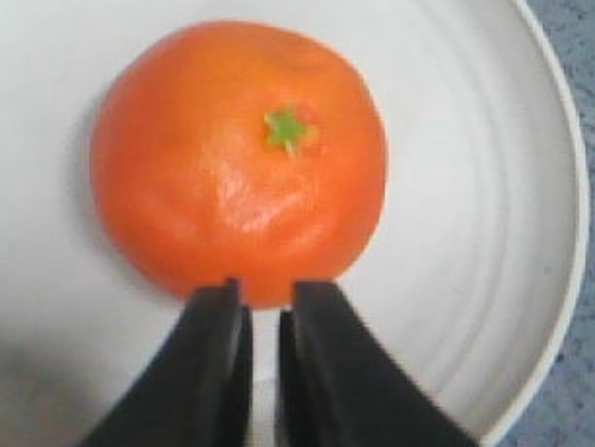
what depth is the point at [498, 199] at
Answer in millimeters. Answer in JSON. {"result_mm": 272}
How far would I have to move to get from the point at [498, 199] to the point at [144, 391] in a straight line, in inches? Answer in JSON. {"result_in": 7.7}
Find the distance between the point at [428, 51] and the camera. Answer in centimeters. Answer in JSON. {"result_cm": 28.4}
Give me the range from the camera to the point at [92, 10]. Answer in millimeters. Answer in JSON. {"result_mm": 264}
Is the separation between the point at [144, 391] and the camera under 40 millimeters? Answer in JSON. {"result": false}
